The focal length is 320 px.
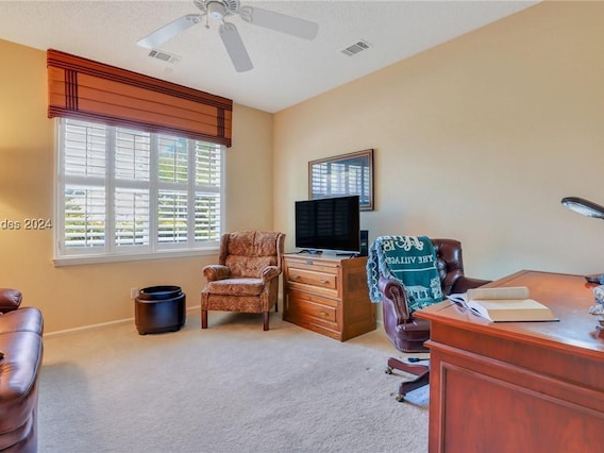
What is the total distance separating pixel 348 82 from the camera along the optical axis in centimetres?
382

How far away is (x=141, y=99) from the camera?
3673 mm

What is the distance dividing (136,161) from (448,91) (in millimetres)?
3392

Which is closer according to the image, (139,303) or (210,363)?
(210,363)

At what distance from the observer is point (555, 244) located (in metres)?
2.36

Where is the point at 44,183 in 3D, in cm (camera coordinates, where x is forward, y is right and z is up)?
(320, -252, 42)

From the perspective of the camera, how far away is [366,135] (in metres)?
3.65

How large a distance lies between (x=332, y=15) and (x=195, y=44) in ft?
4.29

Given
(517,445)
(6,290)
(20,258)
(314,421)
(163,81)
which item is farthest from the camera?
(163,81)

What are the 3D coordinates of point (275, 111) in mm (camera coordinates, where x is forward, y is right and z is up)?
(4827, -386, 1733)

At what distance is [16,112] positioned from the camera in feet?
10.1

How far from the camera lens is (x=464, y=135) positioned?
2.87 meters

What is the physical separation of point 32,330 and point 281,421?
5.33 feet

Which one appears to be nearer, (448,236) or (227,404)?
(227,404)

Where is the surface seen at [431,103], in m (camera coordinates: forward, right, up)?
(3.09, 1.26, 1.19)

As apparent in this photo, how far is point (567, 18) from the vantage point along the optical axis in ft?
7.52

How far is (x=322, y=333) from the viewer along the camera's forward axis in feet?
10.8

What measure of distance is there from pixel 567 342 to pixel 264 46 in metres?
3.12

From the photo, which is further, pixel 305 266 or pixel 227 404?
pixel 305 266

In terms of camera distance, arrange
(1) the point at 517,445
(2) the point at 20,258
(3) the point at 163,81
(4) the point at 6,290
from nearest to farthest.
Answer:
1. (1) the point at 517,445
2. (4) the point at 6,290
3. (2) the point at 20,258
4. (3) the point at 163,81

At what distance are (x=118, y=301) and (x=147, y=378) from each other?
1544 mm

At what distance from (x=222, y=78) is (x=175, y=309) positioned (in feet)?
8.67

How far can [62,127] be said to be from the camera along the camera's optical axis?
10.8 feet
